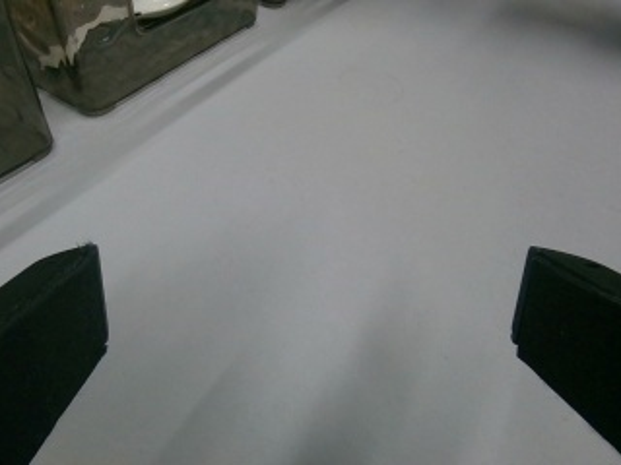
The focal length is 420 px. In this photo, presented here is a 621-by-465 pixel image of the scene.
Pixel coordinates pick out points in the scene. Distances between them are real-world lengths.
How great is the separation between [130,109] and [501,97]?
22.4cm

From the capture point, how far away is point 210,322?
0.486ft

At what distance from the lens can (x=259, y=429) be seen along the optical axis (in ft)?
0.423

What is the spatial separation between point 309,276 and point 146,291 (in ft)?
0.205

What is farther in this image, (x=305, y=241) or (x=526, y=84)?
(x=526, y=84)

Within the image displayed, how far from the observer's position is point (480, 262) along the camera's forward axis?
0.186 meters

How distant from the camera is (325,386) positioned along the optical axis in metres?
0.141

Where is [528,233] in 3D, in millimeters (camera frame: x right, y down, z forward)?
(100, 0, 203)

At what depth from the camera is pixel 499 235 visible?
19.9 centimetres

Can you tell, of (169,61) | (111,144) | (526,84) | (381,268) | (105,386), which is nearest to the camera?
(105,386)

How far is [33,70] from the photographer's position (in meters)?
0.199

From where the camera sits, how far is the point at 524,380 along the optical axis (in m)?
0.155

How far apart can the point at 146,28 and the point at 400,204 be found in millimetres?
153

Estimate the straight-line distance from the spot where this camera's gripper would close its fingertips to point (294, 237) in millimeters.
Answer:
65

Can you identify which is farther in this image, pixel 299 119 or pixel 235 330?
pixel 299 119

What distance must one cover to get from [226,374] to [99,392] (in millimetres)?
40

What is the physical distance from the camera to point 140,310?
146 millimetres

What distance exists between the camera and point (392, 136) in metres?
0.233

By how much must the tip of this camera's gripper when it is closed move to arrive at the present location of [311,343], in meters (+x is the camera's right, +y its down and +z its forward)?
(0.001, 0.032, 0.036)

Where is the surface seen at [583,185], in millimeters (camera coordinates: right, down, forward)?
(141, -25, 231)

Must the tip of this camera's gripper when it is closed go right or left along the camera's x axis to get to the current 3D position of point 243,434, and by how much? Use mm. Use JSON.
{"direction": "left", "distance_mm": 20}

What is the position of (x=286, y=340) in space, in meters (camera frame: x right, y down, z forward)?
(-0.009, 0.038, 0.149)

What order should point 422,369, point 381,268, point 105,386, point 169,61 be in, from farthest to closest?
point 169,61 → point 381,268 → point 422,369 → point 105,386

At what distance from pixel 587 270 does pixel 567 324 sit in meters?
0.011

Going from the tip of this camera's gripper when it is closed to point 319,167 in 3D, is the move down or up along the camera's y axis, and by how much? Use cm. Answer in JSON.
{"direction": "up", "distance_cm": 3.9}

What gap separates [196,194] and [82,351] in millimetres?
119

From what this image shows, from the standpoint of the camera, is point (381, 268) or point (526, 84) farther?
point (526, 84)
